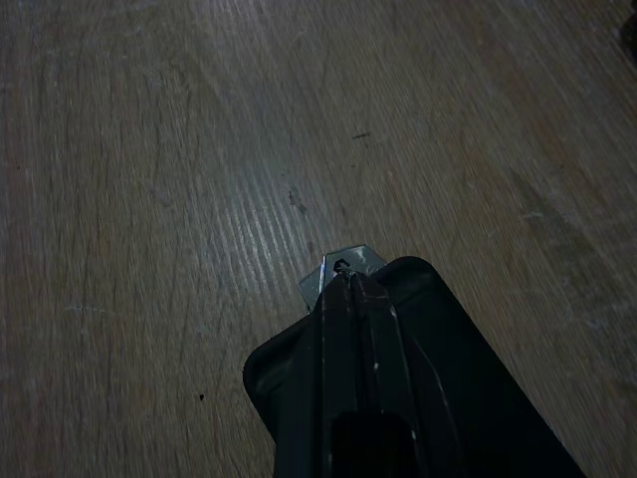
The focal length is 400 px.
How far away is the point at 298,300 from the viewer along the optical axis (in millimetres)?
132

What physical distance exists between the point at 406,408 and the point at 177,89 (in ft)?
0.487

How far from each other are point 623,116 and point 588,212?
42 millimetres

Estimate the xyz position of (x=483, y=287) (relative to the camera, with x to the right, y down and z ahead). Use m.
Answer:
(0.053, 0.015, 0.130)

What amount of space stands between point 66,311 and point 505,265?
14.8cm

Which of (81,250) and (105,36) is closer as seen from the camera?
(81,250)

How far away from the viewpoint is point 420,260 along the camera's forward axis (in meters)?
0.130

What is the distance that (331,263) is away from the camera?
0.135 metres

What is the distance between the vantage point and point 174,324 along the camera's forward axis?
0.133 metres

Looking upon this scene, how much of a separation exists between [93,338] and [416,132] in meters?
0.134

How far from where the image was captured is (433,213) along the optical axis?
5.45 inches

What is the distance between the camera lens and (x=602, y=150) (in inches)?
5.62

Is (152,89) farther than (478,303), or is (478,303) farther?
(152,89)

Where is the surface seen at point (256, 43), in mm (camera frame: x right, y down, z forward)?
(-26, -82, 165)

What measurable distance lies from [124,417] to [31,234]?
0.242 feet

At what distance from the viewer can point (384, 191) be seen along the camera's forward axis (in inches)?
5.60

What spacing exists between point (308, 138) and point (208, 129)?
0.127ft

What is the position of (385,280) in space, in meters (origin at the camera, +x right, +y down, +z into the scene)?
(0.021, 0.012, 0.125)

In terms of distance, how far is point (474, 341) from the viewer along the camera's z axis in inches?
4.75

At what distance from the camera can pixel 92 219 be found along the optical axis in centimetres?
14.5

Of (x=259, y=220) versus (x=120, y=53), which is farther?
(x=120, y=53)
